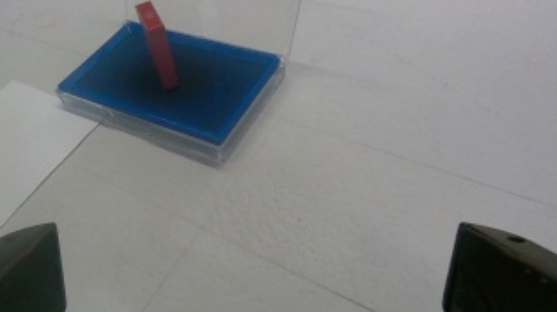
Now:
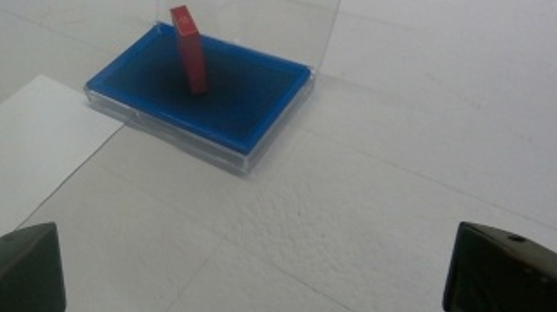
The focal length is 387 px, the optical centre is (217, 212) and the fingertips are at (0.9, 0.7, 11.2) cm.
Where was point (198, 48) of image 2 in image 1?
[165, 42]
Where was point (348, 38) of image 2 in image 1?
[316, 25]
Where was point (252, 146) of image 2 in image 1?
[225, 136]
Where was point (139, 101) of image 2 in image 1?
[111, 100]
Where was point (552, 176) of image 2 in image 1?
[519, 147]
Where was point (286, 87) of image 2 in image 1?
[256, 77]
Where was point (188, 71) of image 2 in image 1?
[158, 67]
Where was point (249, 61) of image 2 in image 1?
[218, 53]
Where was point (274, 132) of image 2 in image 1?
[246, 121]
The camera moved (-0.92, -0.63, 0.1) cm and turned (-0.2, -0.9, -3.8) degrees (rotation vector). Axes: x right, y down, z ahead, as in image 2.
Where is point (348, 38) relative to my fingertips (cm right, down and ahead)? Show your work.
In image 1: (316, 25)
Lens distortion: small
Corrected for the turn = (316, 25) rotated by (0.2, 0.9, 3.8) degrees = (335, 30)
Disparity in x = 335 - 348 = -13 px
Pixels from centre = 335 - 217 = 118 px
Depth = (focal length · move right - pixels from centre · move ahead) / disparity = (387 · (-0.92) - 118 · 0.1) / (-13) = (-356.04 - 11.8) / (-13) = -367.84 / (-13) = 28.3 cm
Right of the camera = (x - centre x) · depth / focal length = (348 - 217) · 28.3 / 387 = 9.6 cm
Down from the camera = (y - centre y) · depth / focal length = (38 - 212) · 28.3 / 387 = -12.7 cm
From the fingertips = (right, down, depth) - fingertips = (9.6, -12.7, 28.3) - (0.9, 0.7, 11.2) = (8.7, -13.4, 17.1) cm
If I closed now, would that point be between the fingertips? no
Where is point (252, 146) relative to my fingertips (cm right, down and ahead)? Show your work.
In image 1: (225, 136)
Lens distortion: small
Corrected for the turn = (225, 136) rotated by (0.2, 0.9, 3.8) degrees = (236, 135)
Disparity in x = 236 - 252 = -16 px
Pixels from centre = 236 - 217 = 19 px
Depth = (focal length · move right - pixels from centre · move ahead) / disparity = (387 · (-0.92) - 19 · 0.1) / (-16) = (-356.04 - 1.9) / (-16) = -357.94 / (-16) = 22.4 cm
Right of the camera = (x - centre x) · depth / focal length = (252 - 217) · 22.4 / 387 = 2.0 cm
Down from the camera = (y - centre y) · depth / focal length = (146 - 212) · 22.4 / 387 = -3.8 cm
From the fingertips = (right, down, depth) - fingertips = (2.0, -3.8, 22.4) - (0.9, 0.7, 11.2) = (1.1, -4.5, 11.2) cm
If I closed now, would that point be between the fingertips? no
